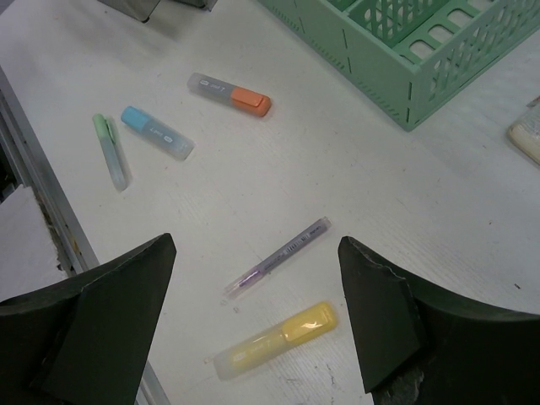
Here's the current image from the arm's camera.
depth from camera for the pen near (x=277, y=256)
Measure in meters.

0.316 meters

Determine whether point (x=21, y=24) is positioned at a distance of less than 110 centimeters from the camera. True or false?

True

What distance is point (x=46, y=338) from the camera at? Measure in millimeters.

66 millimeters

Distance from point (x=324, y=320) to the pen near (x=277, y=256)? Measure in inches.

2.9 inches

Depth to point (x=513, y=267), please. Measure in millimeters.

256 millimeters

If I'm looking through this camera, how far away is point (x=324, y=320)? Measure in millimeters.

277 millimeters

